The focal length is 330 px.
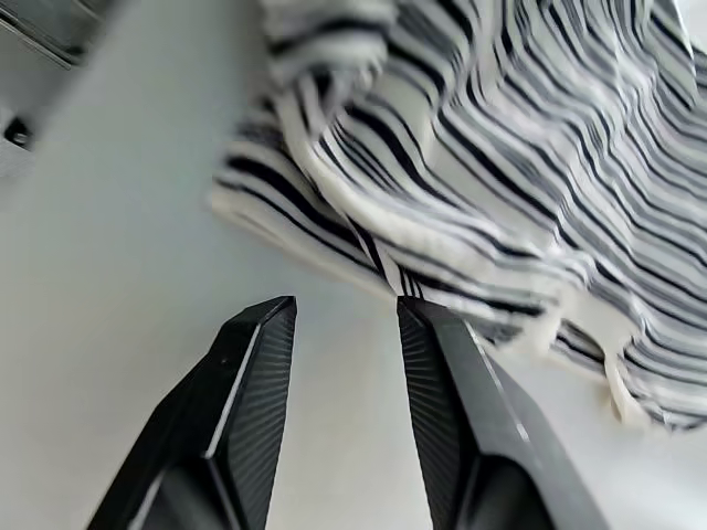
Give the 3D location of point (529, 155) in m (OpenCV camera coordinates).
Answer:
(0.066, -0.048, 0.125)

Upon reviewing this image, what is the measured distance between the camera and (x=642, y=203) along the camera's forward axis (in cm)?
17.9

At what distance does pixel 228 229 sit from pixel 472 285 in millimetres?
77

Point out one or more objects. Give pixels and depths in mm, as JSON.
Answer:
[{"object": "striped hem", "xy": [498, 144], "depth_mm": 118}]

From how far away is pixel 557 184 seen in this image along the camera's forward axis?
0.132 m

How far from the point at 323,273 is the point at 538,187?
3.52 inches

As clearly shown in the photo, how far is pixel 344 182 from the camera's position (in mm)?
88

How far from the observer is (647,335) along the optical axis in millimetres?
172

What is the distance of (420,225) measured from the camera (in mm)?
100

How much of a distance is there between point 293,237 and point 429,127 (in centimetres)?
5.3

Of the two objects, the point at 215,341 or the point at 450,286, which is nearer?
the point at 215,341

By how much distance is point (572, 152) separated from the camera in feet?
0.459

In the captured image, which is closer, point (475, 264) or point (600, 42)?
point (475, 264)

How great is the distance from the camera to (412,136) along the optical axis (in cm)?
9.7

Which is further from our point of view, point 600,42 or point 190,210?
point 600,42

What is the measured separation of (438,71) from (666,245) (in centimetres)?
17.2

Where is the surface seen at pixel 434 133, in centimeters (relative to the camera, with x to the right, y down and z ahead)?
(2.5, -4.6, 10.3)

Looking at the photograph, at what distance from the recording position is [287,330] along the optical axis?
0.088 meters
